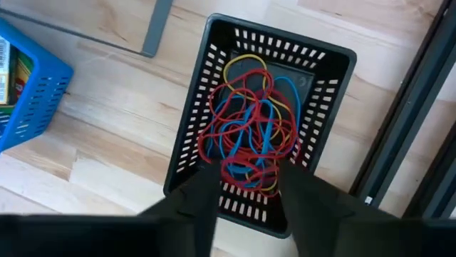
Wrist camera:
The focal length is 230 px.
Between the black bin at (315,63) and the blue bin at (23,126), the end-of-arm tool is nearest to the black bin.
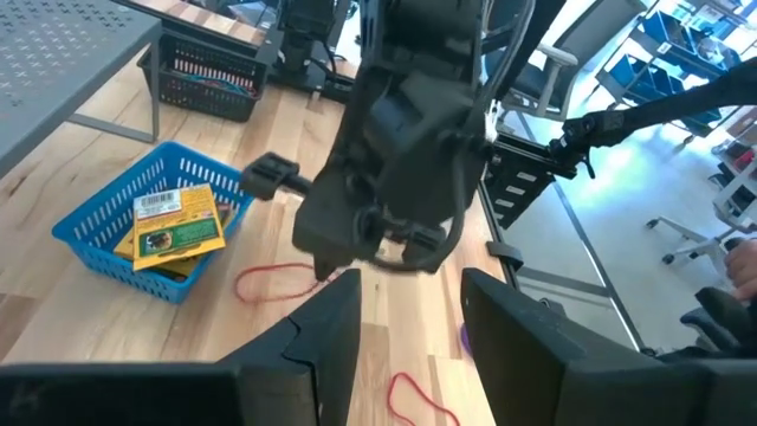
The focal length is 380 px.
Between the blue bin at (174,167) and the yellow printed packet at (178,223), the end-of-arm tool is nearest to the yellow printed packet.
